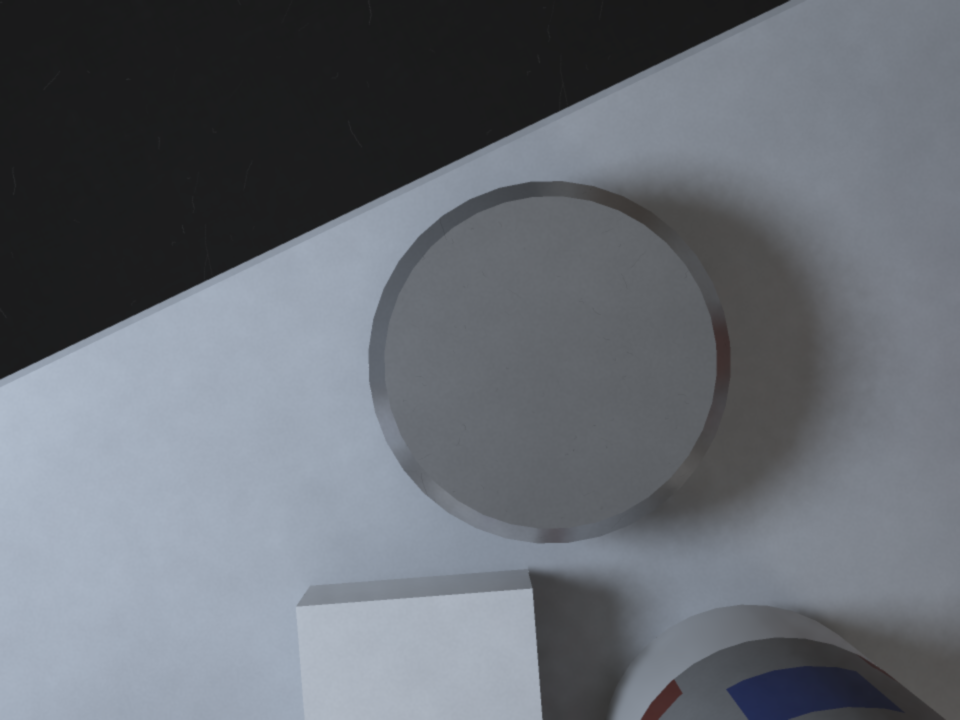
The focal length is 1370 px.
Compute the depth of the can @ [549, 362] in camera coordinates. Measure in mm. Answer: roughly 318 mm
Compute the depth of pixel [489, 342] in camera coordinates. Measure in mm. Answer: roughly 318 mm
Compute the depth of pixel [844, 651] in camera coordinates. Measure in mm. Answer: roughly 309 mm
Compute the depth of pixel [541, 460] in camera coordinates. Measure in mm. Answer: roughly 318 mm
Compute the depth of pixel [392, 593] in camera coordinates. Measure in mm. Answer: roughly 333 mm
